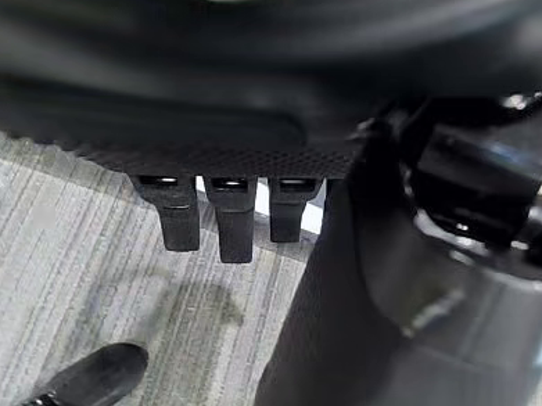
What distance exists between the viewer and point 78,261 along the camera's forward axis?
22.90 inches

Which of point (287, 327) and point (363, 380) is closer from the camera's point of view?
point (363, 380)

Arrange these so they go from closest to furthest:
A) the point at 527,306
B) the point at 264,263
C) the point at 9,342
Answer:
the point at 527,306
the point at 9,342
the point at 264,263

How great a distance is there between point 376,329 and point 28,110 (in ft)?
0.201

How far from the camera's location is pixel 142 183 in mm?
114

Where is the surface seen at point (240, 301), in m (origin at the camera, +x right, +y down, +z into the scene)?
(-0.046, 0.151, 0.640)

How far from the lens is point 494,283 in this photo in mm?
60

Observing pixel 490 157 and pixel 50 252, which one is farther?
pixel 50 252

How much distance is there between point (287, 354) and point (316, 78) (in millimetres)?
64

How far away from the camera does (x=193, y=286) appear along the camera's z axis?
0.622 m

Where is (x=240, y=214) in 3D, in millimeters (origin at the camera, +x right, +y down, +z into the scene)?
(-11, 4, 155)

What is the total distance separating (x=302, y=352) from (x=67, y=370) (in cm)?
54.6

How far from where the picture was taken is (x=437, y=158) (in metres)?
0.067

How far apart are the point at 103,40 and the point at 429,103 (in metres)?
0.047

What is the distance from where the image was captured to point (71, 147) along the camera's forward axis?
0.234 ft

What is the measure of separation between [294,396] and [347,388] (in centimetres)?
1.8

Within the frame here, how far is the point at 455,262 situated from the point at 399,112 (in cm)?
2.5

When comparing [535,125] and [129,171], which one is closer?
[535,125]

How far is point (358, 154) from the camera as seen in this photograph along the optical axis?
0.075m

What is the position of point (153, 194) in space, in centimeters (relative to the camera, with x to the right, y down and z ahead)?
(-3.3, -0.2, 12.2)

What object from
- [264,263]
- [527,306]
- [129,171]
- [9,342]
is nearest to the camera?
[527,306]

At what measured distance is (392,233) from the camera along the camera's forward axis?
0.067 meters

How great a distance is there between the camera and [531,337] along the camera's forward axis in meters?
0.061
